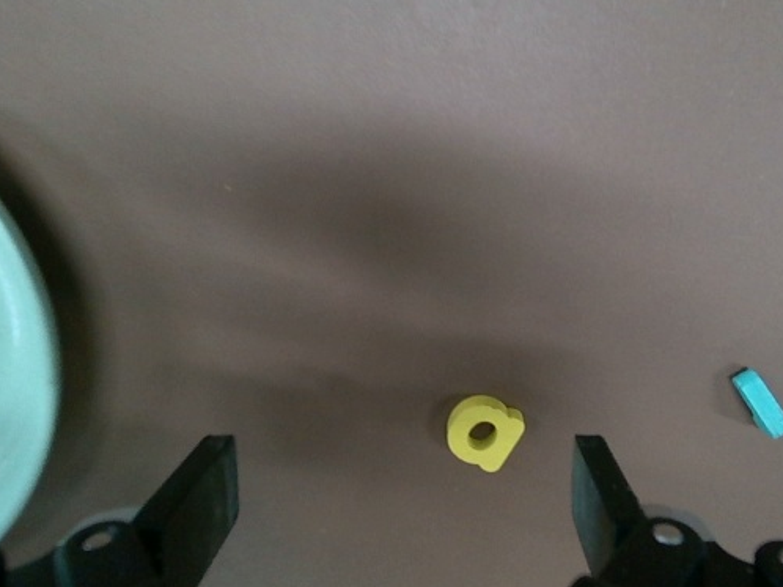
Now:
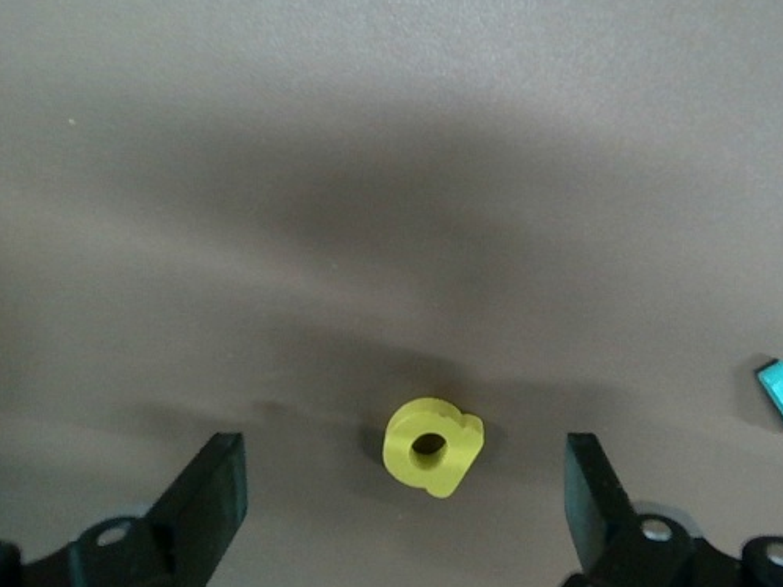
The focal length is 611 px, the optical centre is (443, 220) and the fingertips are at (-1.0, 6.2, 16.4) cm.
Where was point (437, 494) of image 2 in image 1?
[488, 469]
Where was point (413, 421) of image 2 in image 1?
[471, 413]
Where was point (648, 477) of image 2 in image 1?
[645, 456]
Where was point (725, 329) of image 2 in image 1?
[703, 341]
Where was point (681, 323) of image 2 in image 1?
[671, 338]
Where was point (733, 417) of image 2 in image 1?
[712, 412]
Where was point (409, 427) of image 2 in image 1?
[468, 417]
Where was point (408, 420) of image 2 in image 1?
[467, 412]
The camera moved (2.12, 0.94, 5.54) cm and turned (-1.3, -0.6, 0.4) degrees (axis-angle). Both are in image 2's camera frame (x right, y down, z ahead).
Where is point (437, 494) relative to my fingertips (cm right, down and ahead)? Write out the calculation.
In image 1: (488, 469)
Lens distortion: small
Corrected for the turn = (488, 469) rotated by (1.3, 0.6, -0.4) degrees = (496, 453)
Disparity in x = 496 - 437 = 59 px
Pixels from centre = 496 - 443 = 53 px
Depth = (focal length · move right - pixels from centre · move ahead) / disparity = (611 · 2.12 - 53 · 5.54) / 59 = (1295.32 - 293.62) / 59 = 1001.7 / 59 = 17.0 cm
Right of the camera = (x - centre x) · depth / focal length = (437 - 443) · 17.0 / 611 = -0.2 cm
Down from the camera = (y - centre y) · depth / focal length = (494 - 220) · 17.0 / 611 = 7.6 cm
Offset = (right, down, depth) - fingertips = (-0.2, 7.6, 17.0) - (-1.0, 6.2, 16.4) = (0.8, 1.4, 0.6) cm
Between the fingers? maybe
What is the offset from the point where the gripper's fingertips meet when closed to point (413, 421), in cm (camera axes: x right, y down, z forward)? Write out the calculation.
In image 1: (471, 413)
Lens distortion: small
Corrected for the turn = (471, 413) rotated by (1.3, 0.6, -0.4) degrees = (478, 398)
Disparity in x = 478 - 413 = 65 px
Pixels from centre = 478 - 443 = 35 px
Depth = (focal length · move right - pixels from centre · move ahead) / disparity = (611 · 2.12 - 35 · 5.54) / 65 = (1295.32 - 193.9) / 65 = 1101.42 / 65 = 16.9 cm
Right of the camera = (x - centre x) · depth / focal length = (413 - 443) · 16.9 / 611 = -0.8 cm
Down from the camera = (y - centre y) · depth / focal length = (421 - 220) · 16.9 / 611 = 5.6 cm
Offset = (right, down, depth) - fingertips = (-0.8, 5.6, 16.9) - (-1.0, 6.2, 16.4) = (0.2, -0.6, 0.5) cm
Between the fingers? maybe
